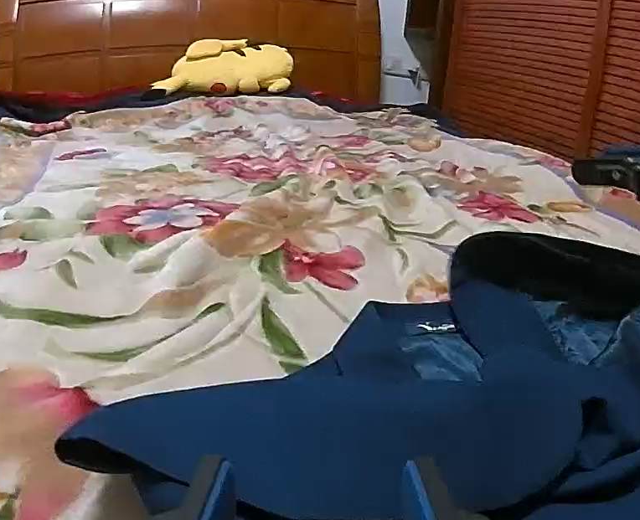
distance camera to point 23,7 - 147 cm
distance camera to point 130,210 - 67 cm
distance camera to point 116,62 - 162 cm
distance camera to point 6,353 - 33 cm
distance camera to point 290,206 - 67 cm
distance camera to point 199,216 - 65 cm
